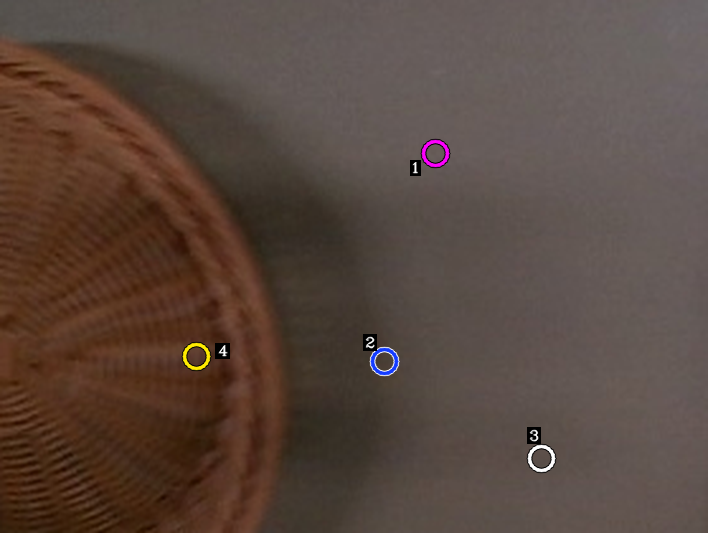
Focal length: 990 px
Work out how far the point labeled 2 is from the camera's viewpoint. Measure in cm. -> ~47.5 cm
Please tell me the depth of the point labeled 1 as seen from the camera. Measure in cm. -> ~45.2 cm
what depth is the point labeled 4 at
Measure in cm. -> ~48.0 cm
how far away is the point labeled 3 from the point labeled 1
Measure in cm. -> ~15.4 cm
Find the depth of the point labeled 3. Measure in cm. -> ~46.7 cm
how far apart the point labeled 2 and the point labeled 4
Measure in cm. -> ~8.7 cm
